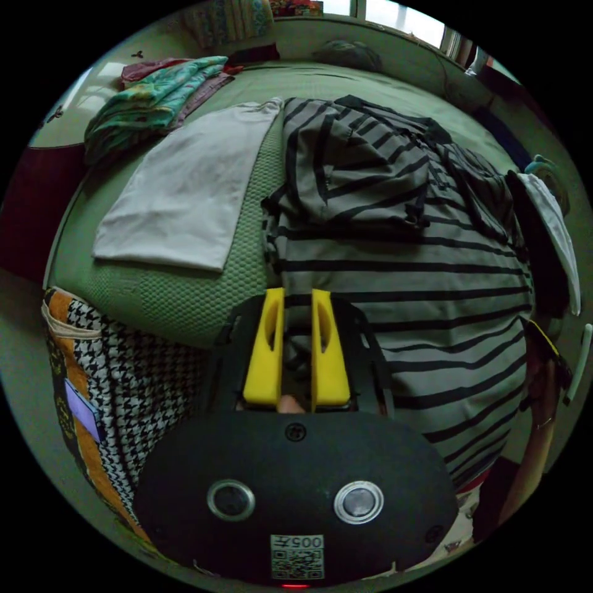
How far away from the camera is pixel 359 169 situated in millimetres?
198

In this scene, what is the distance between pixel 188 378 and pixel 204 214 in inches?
20.15

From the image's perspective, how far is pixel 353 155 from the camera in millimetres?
193

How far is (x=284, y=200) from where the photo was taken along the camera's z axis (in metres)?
0.195

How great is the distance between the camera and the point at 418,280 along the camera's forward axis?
0.200 m

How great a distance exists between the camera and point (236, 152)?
0.714 ft

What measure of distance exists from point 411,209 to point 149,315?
422mm

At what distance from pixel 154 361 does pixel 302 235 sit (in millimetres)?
489

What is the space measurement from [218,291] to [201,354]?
1.496 feet

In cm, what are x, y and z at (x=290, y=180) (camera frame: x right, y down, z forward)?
(-1.3, -15.3, 18.8)

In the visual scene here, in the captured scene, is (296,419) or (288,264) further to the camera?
(288,264)

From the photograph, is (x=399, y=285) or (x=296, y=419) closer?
(x=296, y=419)

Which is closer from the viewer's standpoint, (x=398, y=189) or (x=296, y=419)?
(x=296, y=419)

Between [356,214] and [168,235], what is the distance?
10.63 inches

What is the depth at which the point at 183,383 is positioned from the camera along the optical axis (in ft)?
1.472

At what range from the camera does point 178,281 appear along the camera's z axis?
0.678 feet

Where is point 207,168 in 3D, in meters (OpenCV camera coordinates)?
(-0.159, -0.225, 0.218)

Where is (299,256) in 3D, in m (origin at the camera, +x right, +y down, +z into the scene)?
(-0.001, -0.054, 0.205)

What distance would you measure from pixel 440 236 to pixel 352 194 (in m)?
0.152

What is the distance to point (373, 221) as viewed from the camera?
0.193 meters

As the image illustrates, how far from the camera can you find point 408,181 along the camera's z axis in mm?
192
